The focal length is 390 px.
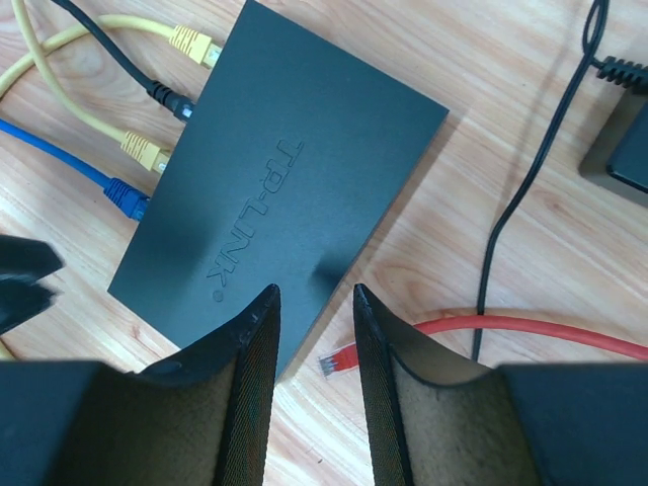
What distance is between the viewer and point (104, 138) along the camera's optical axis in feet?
0.721

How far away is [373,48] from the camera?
0.583ft

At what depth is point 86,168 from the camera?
0.212m

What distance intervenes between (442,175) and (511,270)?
52 millimetres

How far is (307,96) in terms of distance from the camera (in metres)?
0.162

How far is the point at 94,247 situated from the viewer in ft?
0.754

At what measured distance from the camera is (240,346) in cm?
8.8

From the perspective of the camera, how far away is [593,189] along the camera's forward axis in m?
0.162

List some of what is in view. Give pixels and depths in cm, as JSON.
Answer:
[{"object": "red plug", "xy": [339, 361], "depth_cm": 17.8}, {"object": "black adapter", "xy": [620, 152], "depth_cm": 13.3}, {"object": "black plug", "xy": [167, 98], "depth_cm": 19.1}, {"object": "blue plug", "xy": [127, 197], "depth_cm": 20.2}]

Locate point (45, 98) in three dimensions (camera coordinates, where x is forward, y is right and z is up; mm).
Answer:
(227, -161, 84)

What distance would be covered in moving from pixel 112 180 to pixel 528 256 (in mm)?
208

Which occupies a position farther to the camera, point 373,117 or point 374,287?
point 374,287

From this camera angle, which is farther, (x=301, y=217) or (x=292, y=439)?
(x=292, y=439)

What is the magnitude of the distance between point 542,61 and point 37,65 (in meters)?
0.256

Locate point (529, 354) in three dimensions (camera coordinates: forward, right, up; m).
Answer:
(0.176, 0.095, -0.051)

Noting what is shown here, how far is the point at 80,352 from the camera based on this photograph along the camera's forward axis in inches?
9.52

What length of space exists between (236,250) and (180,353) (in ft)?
0.319

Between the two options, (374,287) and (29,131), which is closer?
(374,287)
